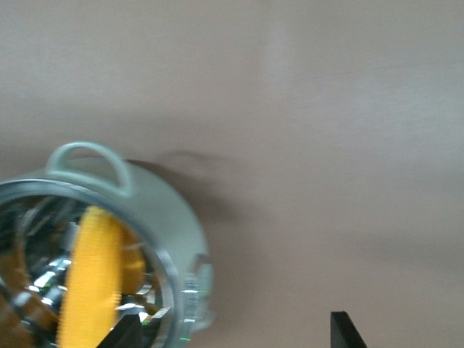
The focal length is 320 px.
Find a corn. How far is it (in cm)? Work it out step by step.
Position in the image: (88, 314)
Opposite edges: (67, 280), (120, 290)
Size in the image = √((120 − 67)² + (290 − 280)²) = 54 px
Real size ≈ 5.3 cm
Distance from the camera = focal length × real size ÷ size in the image = 320 × 5.3 ÷ 54 = 31.4 cm
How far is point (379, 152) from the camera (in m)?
0.388
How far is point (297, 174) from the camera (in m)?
0.397
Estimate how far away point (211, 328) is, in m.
0.454
